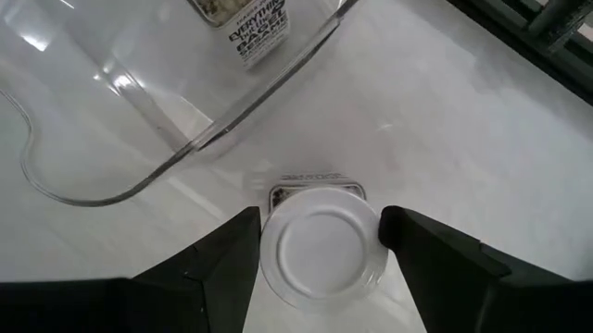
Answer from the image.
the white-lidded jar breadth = 3.9 cm
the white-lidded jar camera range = 9.7 cm
